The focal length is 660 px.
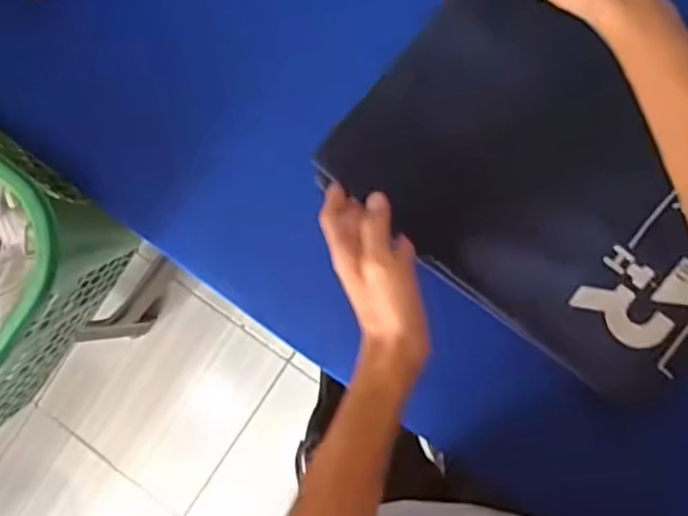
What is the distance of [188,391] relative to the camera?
1477 millimetres

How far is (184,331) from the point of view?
1421 mm

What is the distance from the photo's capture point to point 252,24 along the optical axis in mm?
671

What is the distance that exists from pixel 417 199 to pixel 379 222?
79 millimetres

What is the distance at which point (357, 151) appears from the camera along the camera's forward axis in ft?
1.740

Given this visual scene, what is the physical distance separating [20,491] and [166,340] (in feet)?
1.606

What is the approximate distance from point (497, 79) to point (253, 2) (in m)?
0.291

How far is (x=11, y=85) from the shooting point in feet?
1.879

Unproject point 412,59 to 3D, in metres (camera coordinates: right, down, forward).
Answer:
(0.056, -0.163, 0.527)

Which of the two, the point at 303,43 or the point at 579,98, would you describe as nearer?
the point at 579,98

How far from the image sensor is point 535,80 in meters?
0.520

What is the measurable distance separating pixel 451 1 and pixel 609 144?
16.9 cm

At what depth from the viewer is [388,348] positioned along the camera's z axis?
1.497 ft

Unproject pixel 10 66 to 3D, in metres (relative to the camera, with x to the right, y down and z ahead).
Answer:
(-0.302, -0.173, 0.568)

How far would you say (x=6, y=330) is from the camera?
55.1 cm

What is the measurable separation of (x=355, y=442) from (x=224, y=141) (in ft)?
1.117

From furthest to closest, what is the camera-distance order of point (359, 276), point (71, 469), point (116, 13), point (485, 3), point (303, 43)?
point (71, 469) → point (303, 43) → point (116, 13) → point (485, 3) → point (359, 276)

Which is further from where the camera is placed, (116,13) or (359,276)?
(116,13)

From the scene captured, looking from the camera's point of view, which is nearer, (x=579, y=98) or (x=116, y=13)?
(x=579, y=98)

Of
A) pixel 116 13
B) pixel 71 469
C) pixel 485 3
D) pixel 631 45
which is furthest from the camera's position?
pixel 71 469

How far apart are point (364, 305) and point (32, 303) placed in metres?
0.293

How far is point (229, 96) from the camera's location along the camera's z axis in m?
0.661

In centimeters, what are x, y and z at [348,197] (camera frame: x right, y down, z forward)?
(0.3, -5.0, 53.1)
